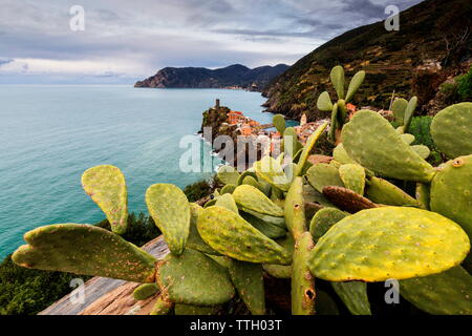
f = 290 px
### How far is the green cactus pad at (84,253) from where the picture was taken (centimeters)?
roughly 65.1 cm

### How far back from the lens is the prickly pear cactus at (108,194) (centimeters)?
roughly 77.5 cm

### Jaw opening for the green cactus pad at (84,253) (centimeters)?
roughly 11.2 cm

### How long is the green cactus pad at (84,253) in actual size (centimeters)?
roughly 30.6 cm

